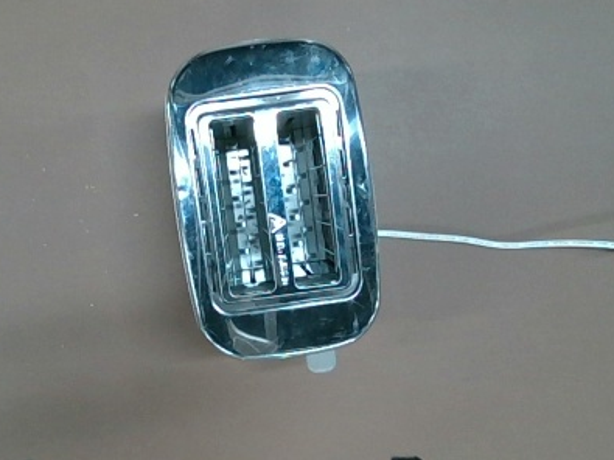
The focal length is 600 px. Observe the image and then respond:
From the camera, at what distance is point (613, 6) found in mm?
669

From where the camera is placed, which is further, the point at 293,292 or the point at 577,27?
the point at 577,27

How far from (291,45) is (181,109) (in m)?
0.097

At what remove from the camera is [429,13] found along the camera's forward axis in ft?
2.135

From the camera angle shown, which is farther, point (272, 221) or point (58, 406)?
point (58, 406)

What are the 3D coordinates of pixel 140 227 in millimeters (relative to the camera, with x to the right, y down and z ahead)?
(-179, -2, 634)

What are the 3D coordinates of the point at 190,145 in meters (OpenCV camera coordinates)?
(-0.090, -0.065, 0.457)

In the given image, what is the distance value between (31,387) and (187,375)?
0.172m

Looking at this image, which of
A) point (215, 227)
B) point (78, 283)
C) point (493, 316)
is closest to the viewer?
point (215, 227)

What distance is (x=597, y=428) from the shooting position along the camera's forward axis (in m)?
0.699

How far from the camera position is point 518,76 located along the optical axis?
0.664 m

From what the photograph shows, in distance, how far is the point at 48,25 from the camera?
0.612m

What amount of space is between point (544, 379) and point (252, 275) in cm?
39.7

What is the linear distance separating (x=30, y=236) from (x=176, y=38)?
0.263m

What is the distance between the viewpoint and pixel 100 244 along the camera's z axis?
63.0cm

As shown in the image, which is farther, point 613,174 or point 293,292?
point 613,174

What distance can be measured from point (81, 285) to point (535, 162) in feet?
1.664

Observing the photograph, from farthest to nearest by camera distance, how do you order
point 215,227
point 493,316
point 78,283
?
1. point 493,316
2. point 78,283
3. point 215,227

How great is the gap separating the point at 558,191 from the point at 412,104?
0.186 m

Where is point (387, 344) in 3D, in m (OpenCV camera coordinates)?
(0.088, 0.126, 0.668)

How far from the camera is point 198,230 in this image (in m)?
0.460

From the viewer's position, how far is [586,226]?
0.682 meters

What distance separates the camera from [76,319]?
0.632 meters
